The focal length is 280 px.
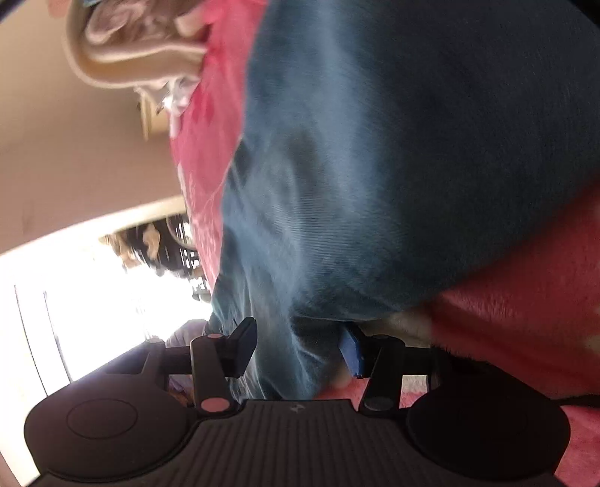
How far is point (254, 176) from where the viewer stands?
0.171m

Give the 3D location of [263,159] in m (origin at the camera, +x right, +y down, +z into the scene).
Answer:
(-0.020, -0.056, 0.155)

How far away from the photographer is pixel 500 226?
0.062m

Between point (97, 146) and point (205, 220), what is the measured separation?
1473 millimetres

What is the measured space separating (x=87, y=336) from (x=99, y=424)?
11.014ft

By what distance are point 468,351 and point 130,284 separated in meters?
3.205

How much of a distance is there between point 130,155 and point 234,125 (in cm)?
152.8

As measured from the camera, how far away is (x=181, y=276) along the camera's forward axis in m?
1.925

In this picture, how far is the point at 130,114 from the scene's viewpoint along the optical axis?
137.6cm

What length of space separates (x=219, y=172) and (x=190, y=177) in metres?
0.200

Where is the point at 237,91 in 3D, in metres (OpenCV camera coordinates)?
(-0.053, -0.143, 0.210)

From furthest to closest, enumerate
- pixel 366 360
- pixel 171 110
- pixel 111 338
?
pixel 111 338 → pixel 171 110 → pixel 366 360

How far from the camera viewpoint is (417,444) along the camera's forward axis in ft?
0.127

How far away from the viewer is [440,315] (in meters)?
0.091

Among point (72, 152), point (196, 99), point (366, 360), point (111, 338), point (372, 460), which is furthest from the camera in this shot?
point (111, 338)

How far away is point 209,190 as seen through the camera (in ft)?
1.203

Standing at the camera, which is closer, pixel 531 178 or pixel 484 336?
pixel 531 178

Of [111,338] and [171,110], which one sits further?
[111,338]

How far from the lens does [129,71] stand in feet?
0.879

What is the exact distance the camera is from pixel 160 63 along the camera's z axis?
28.1 cm

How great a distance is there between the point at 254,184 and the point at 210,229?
0.256 metres

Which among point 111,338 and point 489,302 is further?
point 111,338

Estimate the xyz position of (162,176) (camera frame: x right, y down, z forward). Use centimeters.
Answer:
(-78.0, -45.8, 144.4)
